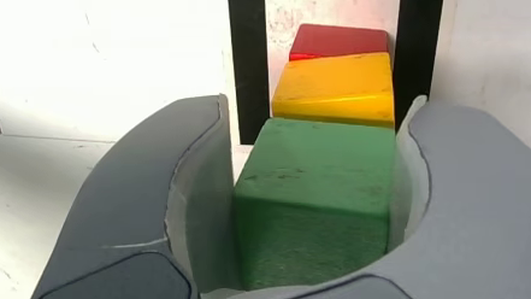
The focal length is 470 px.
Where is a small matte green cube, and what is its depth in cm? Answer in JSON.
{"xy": [313, 183], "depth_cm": 12.3}
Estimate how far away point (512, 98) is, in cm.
22.1
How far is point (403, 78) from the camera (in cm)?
22.8
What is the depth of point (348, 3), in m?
0.21
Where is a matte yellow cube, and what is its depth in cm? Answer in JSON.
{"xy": [337, 89], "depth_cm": 16.2}
